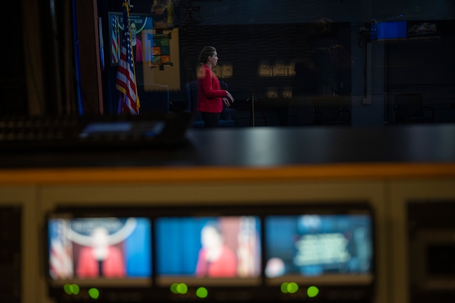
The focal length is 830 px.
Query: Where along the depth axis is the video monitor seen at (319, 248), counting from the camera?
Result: 1.29 m
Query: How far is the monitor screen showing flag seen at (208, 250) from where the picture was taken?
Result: 1.29 m
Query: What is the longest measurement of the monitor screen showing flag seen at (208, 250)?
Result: 0.16 m
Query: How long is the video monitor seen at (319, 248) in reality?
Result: 0.17 m
